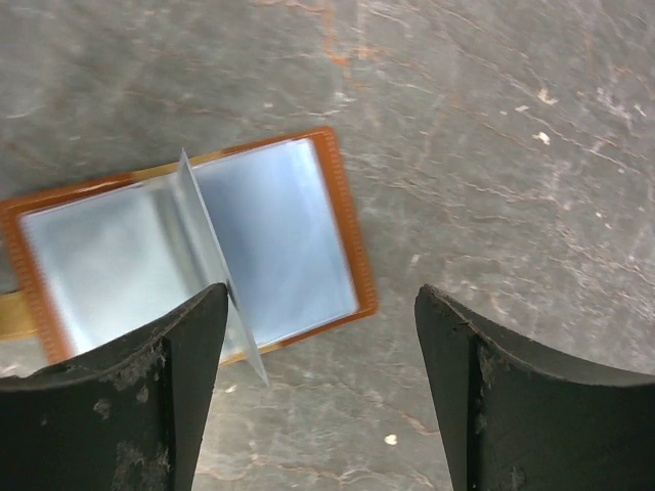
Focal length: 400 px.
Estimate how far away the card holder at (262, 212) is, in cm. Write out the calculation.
Physical size ≈ 16.4 cm
Edges: (30, 315), (359, 230)
Size in the image = √((359 − 30)² + (315 − 230)²) = 340 px
Depth = focal length × physical size ÷ size in the image = 400 × 16.4 ÷ 340 = 19.3 cm
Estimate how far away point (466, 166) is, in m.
0.232
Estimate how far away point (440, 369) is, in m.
0.119
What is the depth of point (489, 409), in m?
0.085
